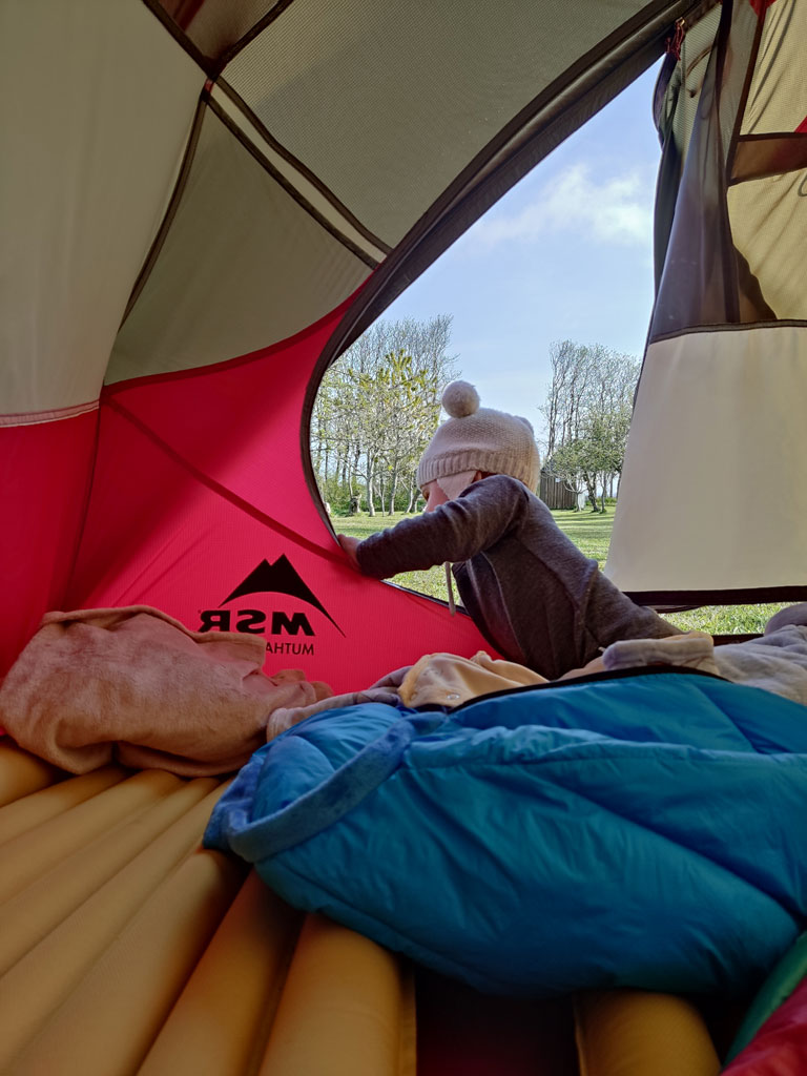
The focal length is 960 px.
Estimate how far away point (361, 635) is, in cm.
157.9
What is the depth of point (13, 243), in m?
1.286
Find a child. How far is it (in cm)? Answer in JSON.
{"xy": [505, 545], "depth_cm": 159.1}
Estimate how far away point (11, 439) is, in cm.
134.6
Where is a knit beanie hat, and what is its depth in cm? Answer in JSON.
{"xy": [479, 441], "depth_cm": 166.0}
